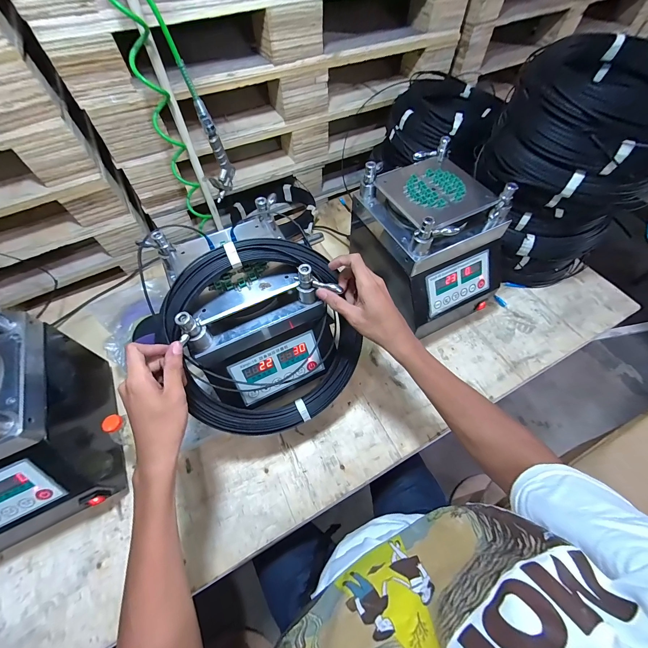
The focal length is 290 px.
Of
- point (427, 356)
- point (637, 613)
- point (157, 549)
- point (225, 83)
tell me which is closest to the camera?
point (637, 613)

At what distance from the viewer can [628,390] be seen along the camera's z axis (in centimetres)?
141.3

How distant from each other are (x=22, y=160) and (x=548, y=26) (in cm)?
162.7

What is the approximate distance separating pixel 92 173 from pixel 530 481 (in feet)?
3.37

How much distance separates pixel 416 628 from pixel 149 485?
0.28 meters

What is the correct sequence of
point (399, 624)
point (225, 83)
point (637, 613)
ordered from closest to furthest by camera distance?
point (637, 613) → point (399, 624) → point (225, 83)

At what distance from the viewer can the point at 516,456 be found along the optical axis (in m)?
0.36

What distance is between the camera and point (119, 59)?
57.5 cm

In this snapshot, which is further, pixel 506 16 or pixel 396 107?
pixel 506 16

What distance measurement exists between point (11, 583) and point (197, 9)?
107.1 centimetres

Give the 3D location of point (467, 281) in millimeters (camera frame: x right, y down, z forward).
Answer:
(295, -88, 591)

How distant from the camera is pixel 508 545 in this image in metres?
0.25

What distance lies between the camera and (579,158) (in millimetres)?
480

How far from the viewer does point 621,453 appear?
689 mm

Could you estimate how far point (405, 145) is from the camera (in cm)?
79.4

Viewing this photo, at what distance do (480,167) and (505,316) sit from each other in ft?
1.15

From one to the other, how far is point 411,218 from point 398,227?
4.4 centimetres

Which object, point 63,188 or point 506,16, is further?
point 506,16

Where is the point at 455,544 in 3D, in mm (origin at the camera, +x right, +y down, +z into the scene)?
(135, 227, 296)

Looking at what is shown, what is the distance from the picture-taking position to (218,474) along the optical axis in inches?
21.66

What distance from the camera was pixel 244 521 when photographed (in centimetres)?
51.1

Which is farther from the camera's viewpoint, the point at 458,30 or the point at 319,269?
the point at 458,30

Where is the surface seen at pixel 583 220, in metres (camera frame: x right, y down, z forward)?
(0.541, -0.217, 0.601)
